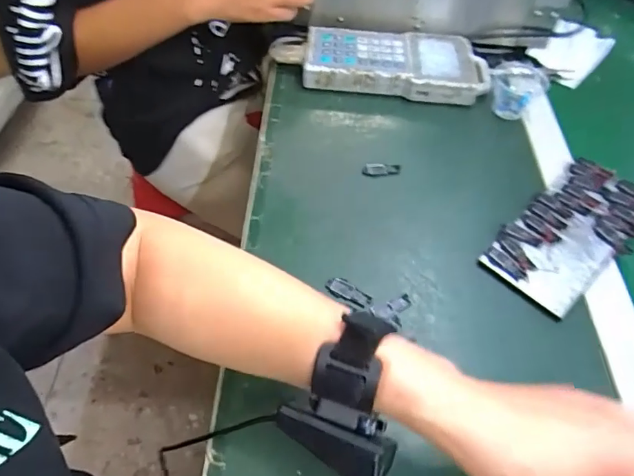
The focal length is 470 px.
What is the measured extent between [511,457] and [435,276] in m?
0.202

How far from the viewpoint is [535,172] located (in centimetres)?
48.3

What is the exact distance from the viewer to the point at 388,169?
48.2cm

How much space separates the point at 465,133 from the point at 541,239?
0.527 ft

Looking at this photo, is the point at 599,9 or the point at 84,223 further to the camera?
the point at 599,9

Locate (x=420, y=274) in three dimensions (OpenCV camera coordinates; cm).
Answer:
(9.1, 3.2, 41.0)

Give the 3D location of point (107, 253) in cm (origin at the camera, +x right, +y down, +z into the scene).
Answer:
(-12.0, 0.9, 26.7)

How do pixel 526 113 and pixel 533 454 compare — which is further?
pixel 526 113

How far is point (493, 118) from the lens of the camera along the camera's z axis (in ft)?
1.809

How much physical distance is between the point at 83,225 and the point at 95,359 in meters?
0.942

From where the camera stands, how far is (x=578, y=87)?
1.945ft

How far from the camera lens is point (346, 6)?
60.4 centimetres

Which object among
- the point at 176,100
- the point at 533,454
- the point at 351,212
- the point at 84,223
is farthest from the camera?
the point at 176,100

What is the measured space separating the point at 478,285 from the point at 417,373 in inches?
7.18

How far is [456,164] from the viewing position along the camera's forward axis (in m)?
0.493

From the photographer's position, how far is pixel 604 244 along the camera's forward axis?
1.402ft

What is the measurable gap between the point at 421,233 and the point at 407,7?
334mm

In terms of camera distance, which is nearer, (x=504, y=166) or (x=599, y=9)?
(x=504, y=166)

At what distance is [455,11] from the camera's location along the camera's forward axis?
592mm

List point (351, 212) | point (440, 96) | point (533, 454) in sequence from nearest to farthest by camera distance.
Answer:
point (533, 454) < point (351, 212) < point (440, 96)

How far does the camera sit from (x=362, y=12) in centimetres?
61.1

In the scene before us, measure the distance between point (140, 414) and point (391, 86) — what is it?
854 millimetres

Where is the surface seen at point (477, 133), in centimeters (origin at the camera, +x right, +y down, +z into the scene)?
(18.3, -11.9, 53.1)
